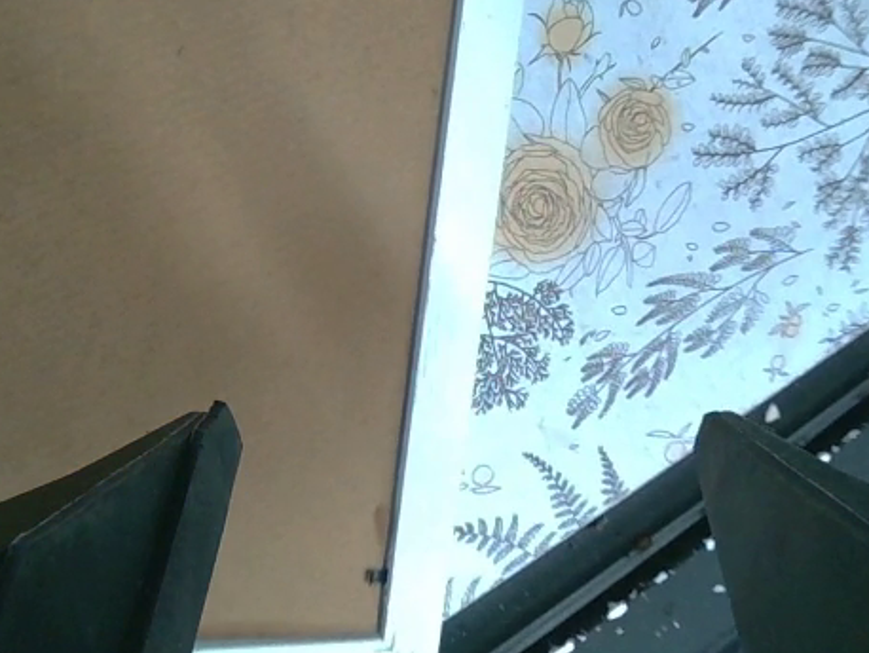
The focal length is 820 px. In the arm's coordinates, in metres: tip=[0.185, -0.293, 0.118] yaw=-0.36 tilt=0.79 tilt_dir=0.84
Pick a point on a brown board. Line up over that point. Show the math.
Brown board: at (55, 76)
Going straight down, the gripper lands at: (358, 338)
Offset right in the image ≈ -0.074 m
Offset up in the image ≈ 0.068 m
Image right, in the arm's axes = (cos(yaw), sin(yaw)) = (cos(-0.36), sin(-0.36)) = (0.936, -0.352)
Image up, in the arm's axes = (-sin(yaw), cos(yaw)) = (0.352, 0.936)
Move = offset right × image right + offset up × image up = -0.074 × (0.936, -0.352) + 0.068 × (0.352, 0.936) = (-0.045, 0.090) m
Target = tip + move = (0.185, -0.293) + (-0.045, 0.090) = (0.140, -0.203) m
Distance to move = √((-0.045)² + 0.090²) = 0.101 m
Lined up already (within 0.02 m)? 0.101 ≥ 0.02, so no
